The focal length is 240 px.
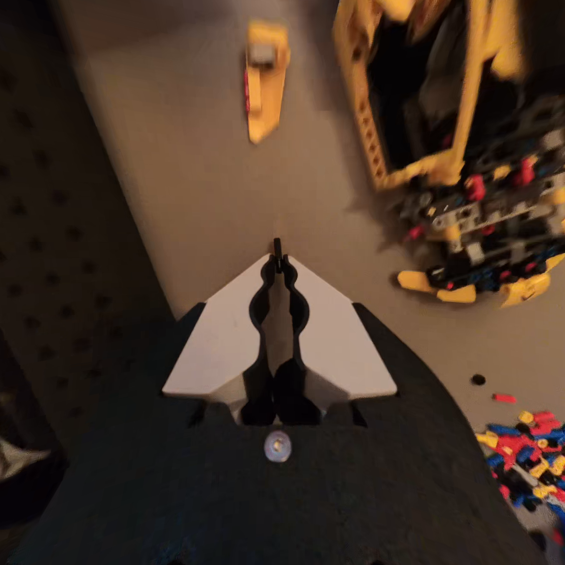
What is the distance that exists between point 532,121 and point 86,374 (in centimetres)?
28.5

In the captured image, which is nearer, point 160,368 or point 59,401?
point 160,368

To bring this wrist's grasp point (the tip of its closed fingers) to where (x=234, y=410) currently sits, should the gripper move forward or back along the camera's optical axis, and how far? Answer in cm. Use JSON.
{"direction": "back", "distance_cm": 8.0}

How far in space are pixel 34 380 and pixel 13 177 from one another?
0.123 meters

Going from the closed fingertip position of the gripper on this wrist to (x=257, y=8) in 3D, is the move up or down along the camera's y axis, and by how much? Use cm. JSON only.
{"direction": "up", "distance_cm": 14.8}

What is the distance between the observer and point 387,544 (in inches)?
1.49

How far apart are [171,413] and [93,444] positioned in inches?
0.64

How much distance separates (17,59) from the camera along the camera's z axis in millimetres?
125

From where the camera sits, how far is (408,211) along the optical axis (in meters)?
0.149

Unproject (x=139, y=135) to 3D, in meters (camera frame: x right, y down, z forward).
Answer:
(-0.091, -0.093, 0.150)

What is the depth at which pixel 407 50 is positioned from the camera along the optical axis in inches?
4.98

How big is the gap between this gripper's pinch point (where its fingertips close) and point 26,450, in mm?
344

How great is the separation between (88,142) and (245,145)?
3.59 inches

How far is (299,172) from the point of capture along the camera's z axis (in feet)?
0.514

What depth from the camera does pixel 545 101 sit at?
114 millimetres

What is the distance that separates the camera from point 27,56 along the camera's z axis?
12.6 centimetres

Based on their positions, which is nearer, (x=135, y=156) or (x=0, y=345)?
(x=135, y=156)

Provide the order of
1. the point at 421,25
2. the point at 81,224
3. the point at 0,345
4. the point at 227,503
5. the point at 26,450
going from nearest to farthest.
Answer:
the point at 227,503
the point at 421,25
the point at 81,224
the point at 0,345
the point at 26,450

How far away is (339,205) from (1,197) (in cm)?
19.9

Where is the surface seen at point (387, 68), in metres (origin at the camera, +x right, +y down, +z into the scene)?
(0.061, -0.124, 0.137)

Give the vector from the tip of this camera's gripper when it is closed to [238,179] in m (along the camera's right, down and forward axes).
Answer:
(-0.028, -0.053, 0.004)

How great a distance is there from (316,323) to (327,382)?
0.024 meters

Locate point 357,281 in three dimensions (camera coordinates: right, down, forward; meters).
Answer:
(0.054, -0.001, 0.169)

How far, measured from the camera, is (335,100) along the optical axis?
15.1 centimetres

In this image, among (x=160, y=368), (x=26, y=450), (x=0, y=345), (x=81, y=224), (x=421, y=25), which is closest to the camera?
(x=160, y=368)

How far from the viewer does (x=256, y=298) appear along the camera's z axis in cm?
9.8

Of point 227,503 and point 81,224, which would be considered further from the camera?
point 81,224
